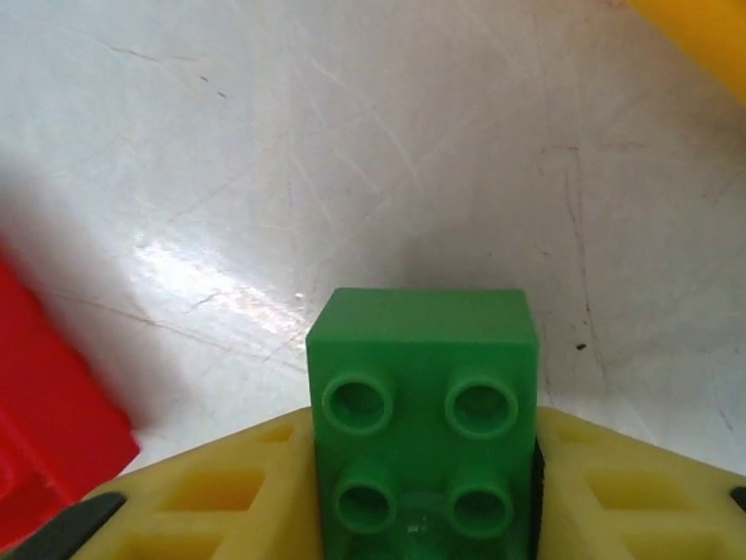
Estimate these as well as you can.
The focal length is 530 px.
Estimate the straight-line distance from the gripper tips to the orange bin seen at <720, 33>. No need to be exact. Measured at the fingertips, my distance to the orange bin seen at <720, 33> is 7cm.
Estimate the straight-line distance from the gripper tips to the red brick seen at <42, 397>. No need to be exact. Measured at the fingertips, my distance to the red brick seen at <42, 397> is 7cm.
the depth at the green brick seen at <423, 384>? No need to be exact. Measured from the camera, the green brick seen at <423, 384> is 7cm away.
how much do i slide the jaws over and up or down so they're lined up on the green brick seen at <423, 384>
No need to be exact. To center the green brick seen at <423, 384> on the tool axis, the gripper moves 0cm left and 2cm up.
